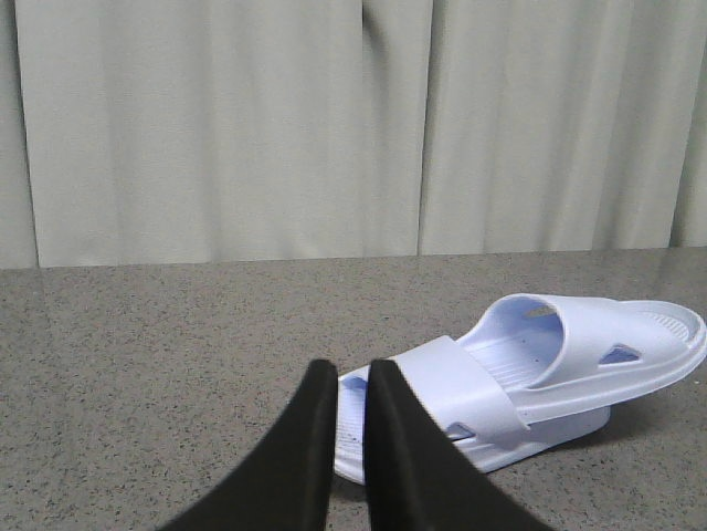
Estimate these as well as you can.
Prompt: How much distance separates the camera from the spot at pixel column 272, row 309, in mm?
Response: 544 mm.

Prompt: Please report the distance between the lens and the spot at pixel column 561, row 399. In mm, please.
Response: 341 mm.

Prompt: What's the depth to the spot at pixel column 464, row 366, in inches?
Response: 14.1 in.

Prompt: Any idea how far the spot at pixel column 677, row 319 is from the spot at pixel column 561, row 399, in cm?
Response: 12.2 cm.

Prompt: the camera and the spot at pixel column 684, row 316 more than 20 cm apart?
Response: Yes.

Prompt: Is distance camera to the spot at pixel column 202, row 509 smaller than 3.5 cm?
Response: No.

